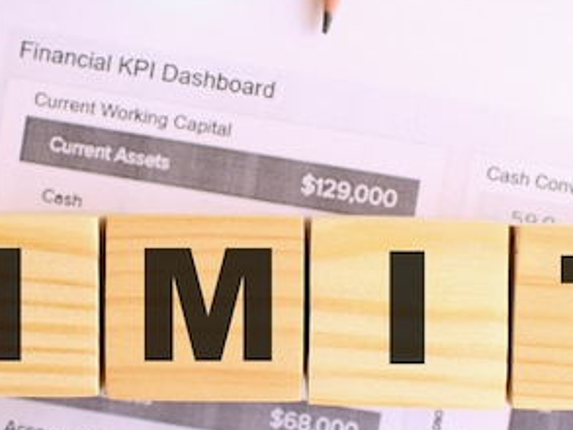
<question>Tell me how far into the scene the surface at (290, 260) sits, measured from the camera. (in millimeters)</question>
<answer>About 249 millimeters</answer>
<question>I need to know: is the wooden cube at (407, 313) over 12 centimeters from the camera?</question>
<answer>Yes</answer>
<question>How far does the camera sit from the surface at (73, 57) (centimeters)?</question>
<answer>About 26.4 centimeters</answer>
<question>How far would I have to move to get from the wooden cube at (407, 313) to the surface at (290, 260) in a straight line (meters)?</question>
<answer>About 0.020 meters</answer>
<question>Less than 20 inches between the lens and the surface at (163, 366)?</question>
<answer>Yes</answer>
